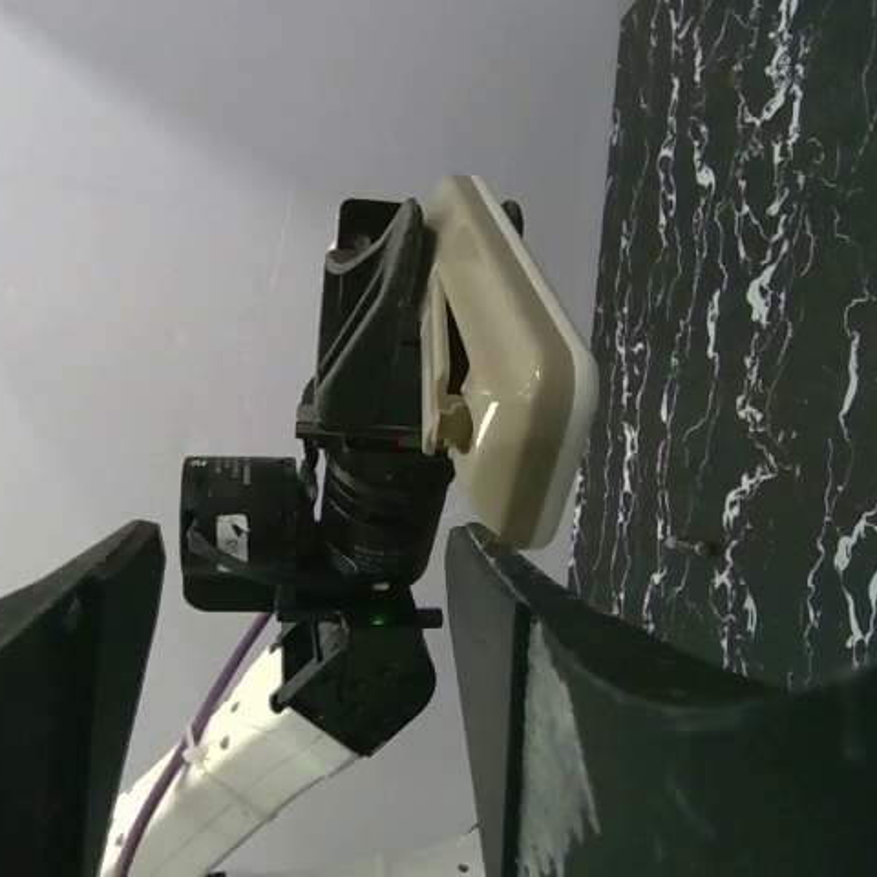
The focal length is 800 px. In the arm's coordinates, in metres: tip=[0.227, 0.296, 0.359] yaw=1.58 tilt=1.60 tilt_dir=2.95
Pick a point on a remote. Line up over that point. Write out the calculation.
Remote: pixel (516, 375)
Spot straight below the gripper: right of the picture
Error right in the picture: about 0.028 m, after correcting for the viewing angle (in raw pixels, the point is left of the landing spot)
Error up in the picture: about 0.024 m
Picture right, in the arm's axes = (cos(yaw), sin(yaw)) = (cos(1.58), sin(1.58)) = (-0.009, 1.000)
Picture up, in the arm's axes = (-sin(yaw), cos(yaw)) = (-1.000, -0.009)
Move = error right * picture right + error up * picture up = 0.028 * (-0.009, 1.000) + 0.024 * (-1.000, -0.009) = (-0.024, 0.028) m
New position = tip + move = (0.227, 0.296) + (-0.024, 0.028) = (0.203, 0.324) m
Distance to move = sqrt((-0.024)^2 + 0.028^2) = 0.037 m
Already lined up (within 0.02 m)? 0.037 >= 0.02, so no
